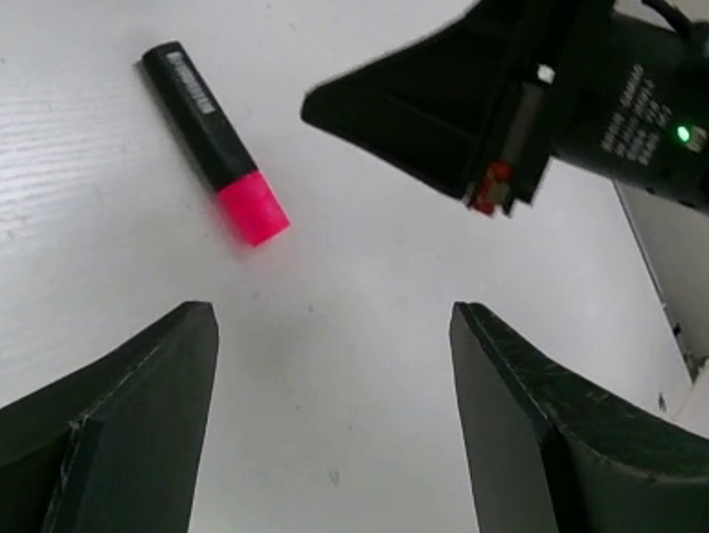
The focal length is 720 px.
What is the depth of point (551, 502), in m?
0.07
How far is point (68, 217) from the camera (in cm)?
29.0
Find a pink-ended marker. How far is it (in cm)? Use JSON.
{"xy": [250, 206], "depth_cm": 34.3}
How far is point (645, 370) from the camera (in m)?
0.64
